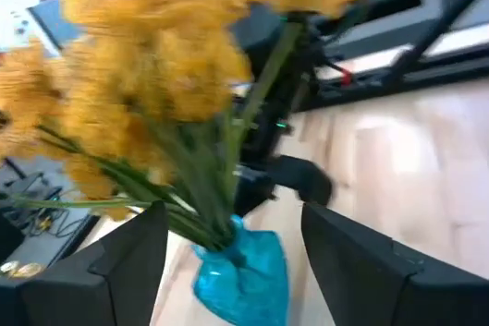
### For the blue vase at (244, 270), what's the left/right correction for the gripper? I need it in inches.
0.7 in to the right

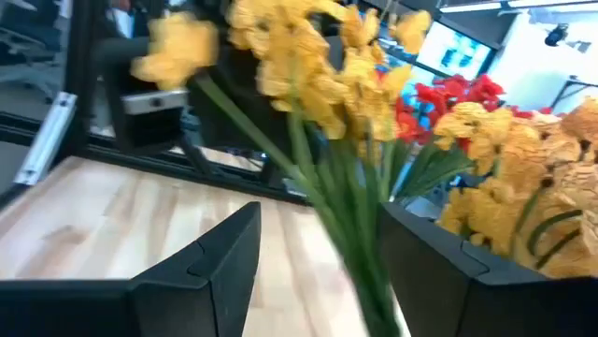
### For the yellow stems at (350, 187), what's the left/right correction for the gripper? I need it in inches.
0.5 in to the right

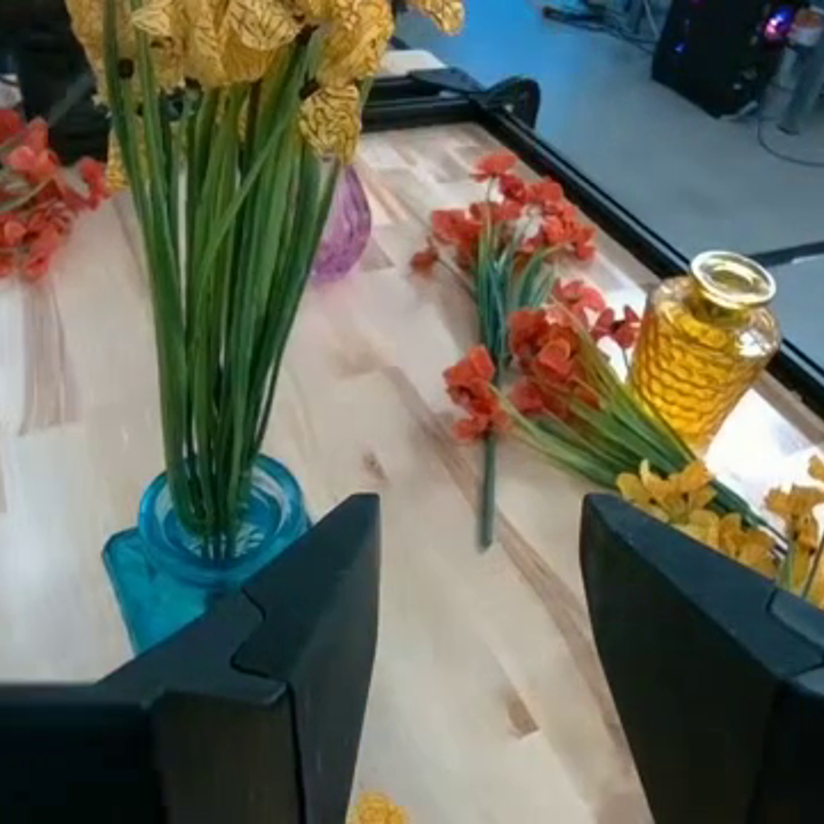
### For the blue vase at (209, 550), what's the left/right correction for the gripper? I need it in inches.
2.9 in to the left

